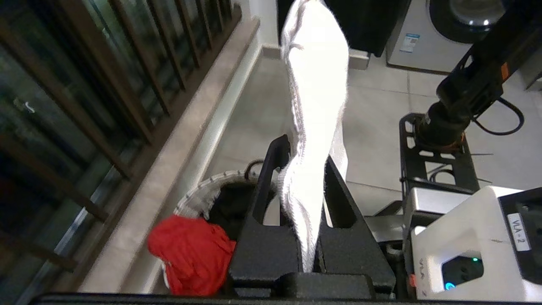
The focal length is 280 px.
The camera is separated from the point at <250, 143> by 1.30 m.
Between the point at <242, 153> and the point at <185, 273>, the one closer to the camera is the point at <185, 273>.
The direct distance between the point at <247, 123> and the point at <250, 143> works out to 0.13 m.
